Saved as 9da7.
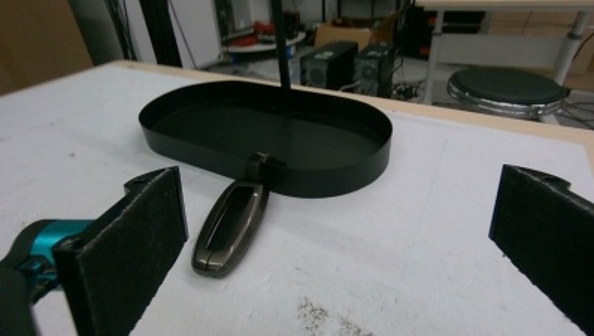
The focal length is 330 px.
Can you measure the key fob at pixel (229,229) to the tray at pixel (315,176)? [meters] Around 0.081 metres
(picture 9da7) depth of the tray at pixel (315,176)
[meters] Around 0.267 metres
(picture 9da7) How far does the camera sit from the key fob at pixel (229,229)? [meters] Around 0.230 metres
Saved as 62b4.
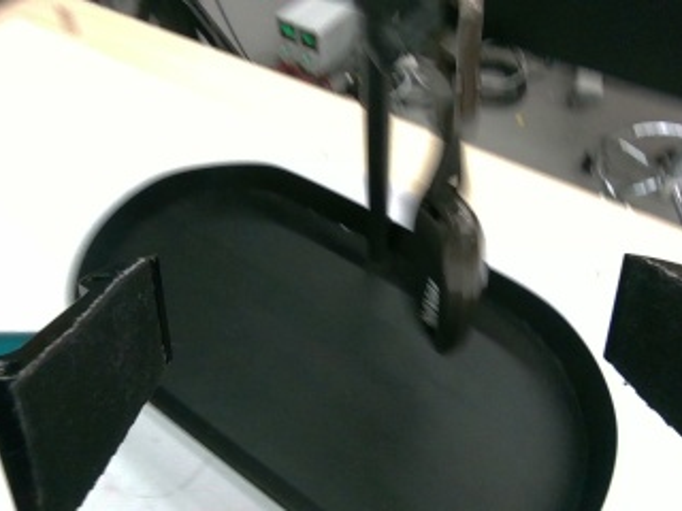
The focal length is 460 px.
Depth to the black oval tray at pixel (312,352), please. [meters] Around 0.253 metres
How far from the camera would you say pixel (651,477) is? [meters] Around 0.217 metres
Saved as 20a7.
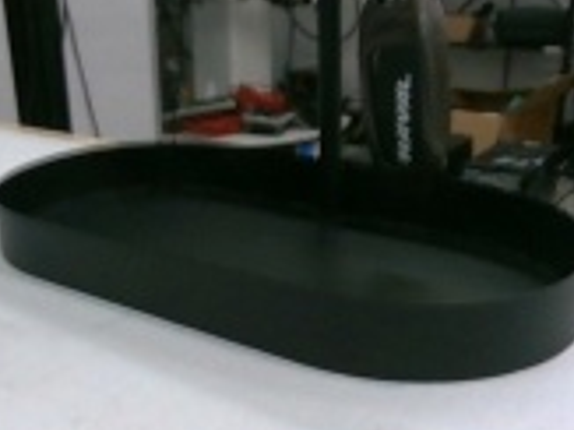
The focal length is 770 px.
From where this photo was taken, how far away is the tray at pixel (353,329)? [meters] Around 0.258 metres
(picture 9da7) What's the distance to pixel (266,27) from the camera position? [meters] Around 2.489 metres
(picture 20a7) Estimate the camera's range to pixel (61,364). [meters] Around 0.265 metres
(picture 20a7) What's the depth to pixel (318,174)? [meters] Around 0.425 metres
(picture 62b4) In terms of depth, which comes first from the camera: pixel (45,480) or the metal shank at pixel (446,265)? Pixel (45,480)
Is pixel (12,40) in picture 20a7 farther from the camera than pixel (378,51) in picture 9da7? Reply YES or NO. NO
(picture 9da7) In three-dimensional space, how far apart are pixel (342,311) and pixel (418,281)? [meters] Around 0.054 metres
